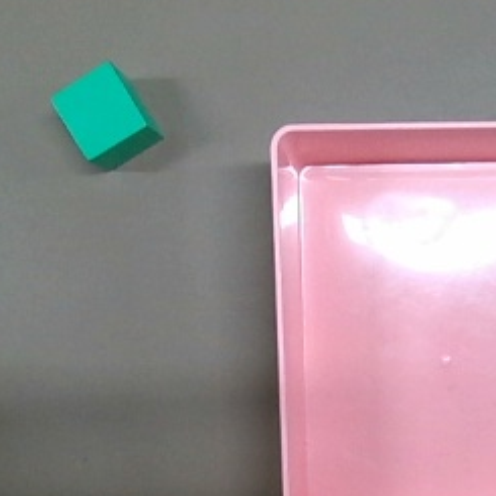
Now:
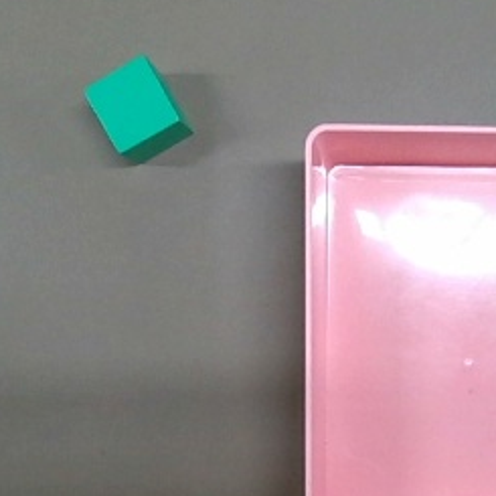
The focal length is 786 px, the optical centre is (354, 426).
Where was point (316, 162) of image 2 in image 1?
[284, 163]
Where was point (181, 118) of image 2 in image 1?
[149, 123]
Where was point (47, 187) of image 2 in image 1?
[19, 196]
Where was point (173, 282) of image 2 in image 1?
[148, 287]
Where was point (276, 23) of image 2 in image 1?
[242, 25]
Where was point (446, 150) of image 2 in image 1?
[414, 147]
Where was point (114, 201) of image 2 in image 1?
[86, 208]
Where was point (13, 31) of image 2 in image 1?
out of view
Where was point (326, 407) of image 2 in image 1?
[306, 408]
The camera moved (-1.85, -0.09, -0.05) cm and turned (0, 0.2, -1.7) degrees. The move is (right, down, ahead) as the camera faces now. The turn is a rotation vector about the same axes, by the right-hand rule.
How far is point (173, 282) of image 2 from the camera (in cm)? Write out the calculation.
Same point in image 1: (148, 287)
Lens distortion: small
Without the rotation = (148, 287) rotated by (0, -0.2, 1.7) degrees = (149, 281)
Disparity in x = 149 − 173 = -24 px
Pixels from centre = 149 − 354 = -205 px
Depth = (focal length × move right − pixels from centre × move ahead) / disparity = (786 × (-1.85) − (-205) × (-0.05)) / (-24) = (-1454.1 − 10.25) / (-24) = -1464.35 / (-24) = 61.0 cm
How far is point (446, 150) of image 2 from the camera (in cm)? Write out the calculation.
Same point in image 1: (414, 147)
Lens distortion: small
Without the rotation = (414, 147) rotated by (0, -0.2, 1.7) degrees = (419, 149)
Disparity in x = 419 − 446 = -27 px
Pixels from centre = 419 − 354 = 65 px
Depth = (focal length × move right − pixels from centre × move ahead) / disparity = (786 × (-1.85) − 65 × (-0.05)) / (-27) = (-1454.1 − (-3.25)) / (-27) = -1450.85 / (-27) = 53.7 cm
